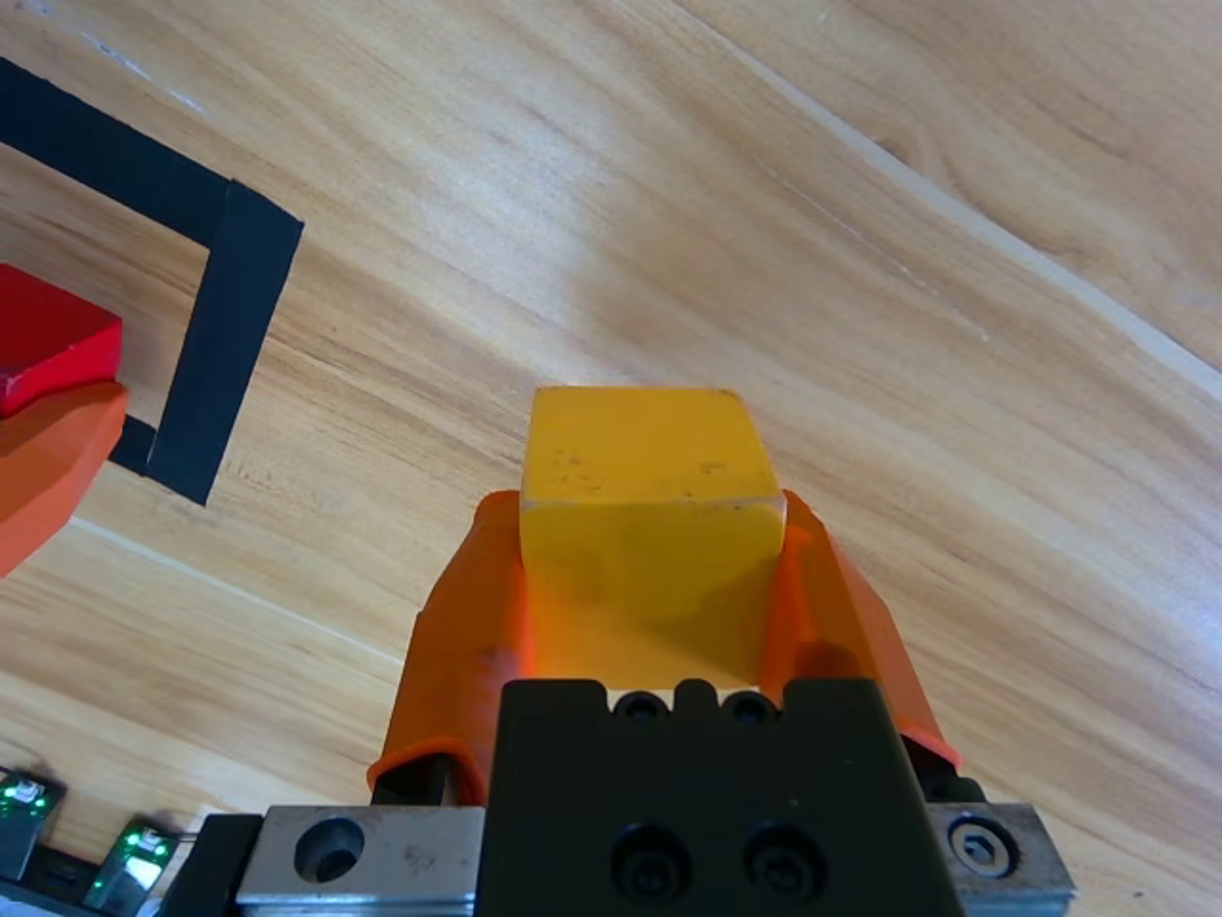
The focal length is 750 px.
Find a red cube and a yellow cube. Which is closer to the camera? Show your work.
Red cube: pixel (62, 342), depth ≈ 17.8 cm
Yellow cube: pixel (652, 491), depth ≈ 11.5 cm
Depths: 11.5 < 17.8
Answer: yellow cube
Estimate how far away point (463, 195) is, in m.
0.185
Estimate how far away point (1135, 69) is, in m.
0.162
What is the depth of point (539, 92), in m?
0.172
